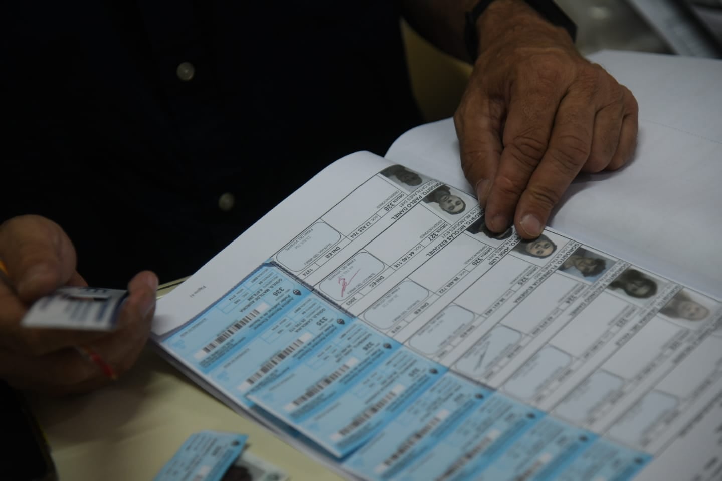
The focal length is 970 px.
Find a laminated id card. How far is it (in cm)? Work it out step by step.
Position in the image: (77, 308)
Edges: (24, 315), (122, 304)
Size in the image = √((122 - 24)² + (315 - 304)²) = 99 px
Real size ≈ 7.5 cm
Distance = focal length · real size / size in the image = 970 · 7.5 / 99 = 73.5 cm
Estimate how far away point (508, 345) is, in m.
0.773
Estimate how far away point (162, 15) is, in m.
1.005
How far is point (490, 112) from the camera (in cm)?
98.0
